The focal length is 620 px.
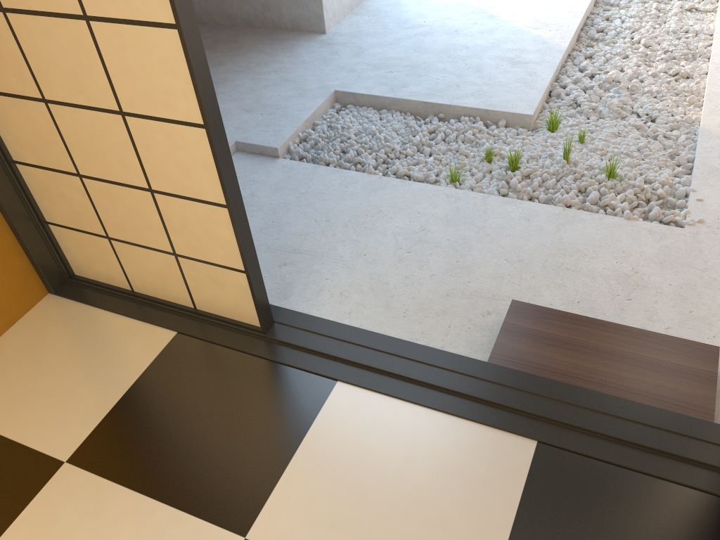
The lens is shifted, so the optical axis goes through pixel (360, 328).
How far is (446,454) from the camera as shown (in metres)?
1.84

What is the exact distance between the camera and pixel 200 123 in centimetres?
168

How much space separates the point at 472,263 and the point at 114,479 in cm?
161

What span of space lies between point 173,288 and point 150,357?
272 millimetres

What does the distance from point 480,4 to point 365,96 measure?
155 centimetres

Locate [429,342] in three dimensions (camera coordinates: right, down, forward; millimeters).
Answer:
(264, 53, 2339)

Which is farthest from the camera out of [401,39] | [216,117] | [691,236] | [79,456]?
[401,39]

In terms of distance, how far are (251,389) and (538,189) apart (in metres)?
1.78

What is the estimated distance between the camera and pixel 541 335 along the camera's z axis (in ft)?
7.16

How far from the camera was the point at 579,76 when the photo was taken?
12.1 ft

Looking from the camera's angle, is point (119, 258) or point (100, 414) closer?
point (100, 414)

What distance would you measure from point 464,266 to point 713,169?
1388 millimetres

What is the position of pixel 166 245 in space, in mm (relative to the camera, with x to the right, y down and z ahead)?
(-664, -285, 2135)

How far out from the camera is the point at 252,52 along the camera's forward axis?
426 centimetres

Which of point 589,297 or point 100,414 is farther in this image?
point 589,297

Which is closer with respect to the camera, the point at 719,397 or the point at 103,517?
the point at 103,517

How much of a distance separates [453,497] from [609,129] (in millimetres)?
2456

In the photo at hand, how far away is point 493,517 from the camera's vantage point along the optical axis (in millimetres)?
1694

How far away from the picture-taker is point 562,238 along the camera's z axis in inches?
106

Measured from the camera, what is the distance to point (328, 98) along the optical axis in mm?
3703

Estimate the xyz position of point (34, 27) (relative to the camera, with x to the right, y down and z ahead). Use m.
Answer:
(-0.89, -0.82, 1.69)

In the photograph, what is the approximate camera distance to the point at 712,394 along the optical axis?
1.95 meters

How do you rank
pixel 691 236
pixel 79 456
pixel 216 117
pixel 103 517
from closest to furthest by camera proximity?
pixel 216 117 → pixel 103 517 → pixel 79 456 → pixel 691 236
